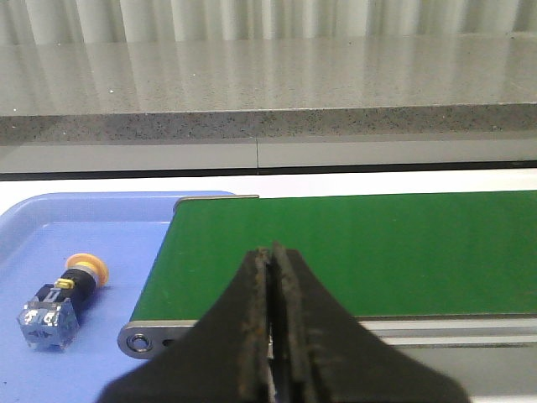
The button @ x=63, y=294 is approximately 3.7 centimeters in width.
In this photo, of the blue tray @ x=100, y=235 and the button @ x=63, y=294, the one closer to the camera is the button.
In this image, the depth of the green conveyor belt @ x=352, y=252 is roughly 30.6 centimeters.
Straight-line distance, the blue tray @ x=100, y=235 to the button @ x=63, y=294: 13.5 centimeters.
